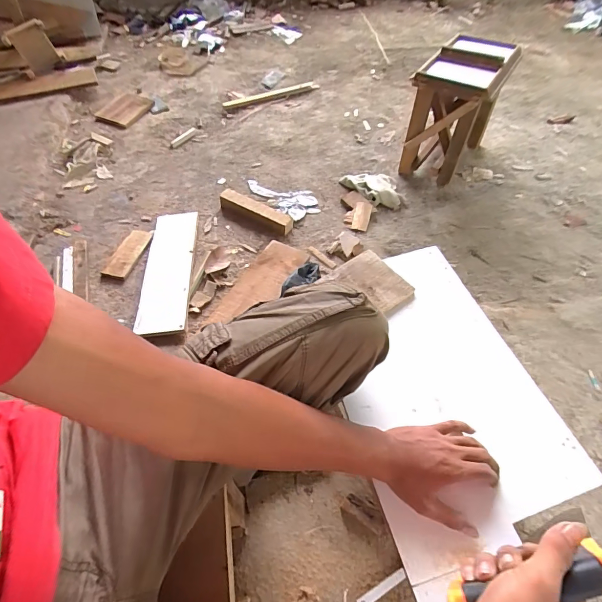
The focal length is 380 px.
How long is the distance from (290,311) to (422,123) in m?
0.947

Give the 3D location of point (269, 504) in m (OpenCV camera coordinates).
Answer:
(-0.056, 0.369, 0.693)

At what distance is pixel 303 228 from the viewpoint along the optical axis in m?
1.136

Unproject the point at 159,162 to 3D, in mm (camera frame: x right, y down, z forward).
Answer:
(-485, -473, 1305)

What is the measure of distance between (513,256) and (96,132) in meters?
1.447

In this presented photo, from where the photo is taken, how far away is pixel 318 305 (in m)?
0.433

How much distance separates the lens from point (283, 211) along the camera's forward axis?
1.144 metres

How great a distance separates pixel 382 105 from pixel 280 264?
0.985 meters

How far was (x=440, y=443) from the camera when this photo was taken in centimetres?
45.4

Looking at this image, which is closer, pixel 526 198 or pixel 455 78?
pixel 455 78

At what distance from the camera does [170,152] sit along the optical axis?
1.344 meters

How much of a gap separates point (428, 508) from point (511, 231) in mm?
950

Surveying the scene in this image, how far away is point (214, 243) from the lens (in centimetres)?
109.0

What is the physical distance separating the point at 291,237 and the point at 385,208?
318 mm

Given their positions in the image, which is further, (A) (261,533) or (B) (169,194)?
(B) (169,194)

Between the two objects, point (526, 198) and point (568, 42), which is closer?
point (526, 198)

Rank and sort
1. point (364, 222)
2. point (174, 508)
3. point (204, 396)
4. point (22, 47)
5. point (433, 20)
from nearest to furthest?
point (204, 396), point (174, 508), point (364, 222), point (22, 47), point (433, 20)

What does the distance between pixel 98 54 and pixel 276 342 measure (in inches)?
75.45

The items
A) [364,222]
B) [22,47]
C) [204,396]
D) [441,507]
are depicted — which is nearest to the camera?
[204,396]

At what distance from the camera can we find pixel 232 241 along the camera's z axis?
1.103 metres

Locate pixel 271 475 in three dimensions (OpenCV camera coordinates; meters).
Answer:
(-0.056, 0.332, 0.728)

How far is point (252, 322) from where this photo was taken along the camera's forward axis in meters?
0.436

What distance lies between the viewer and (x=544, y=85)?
1.648 meters
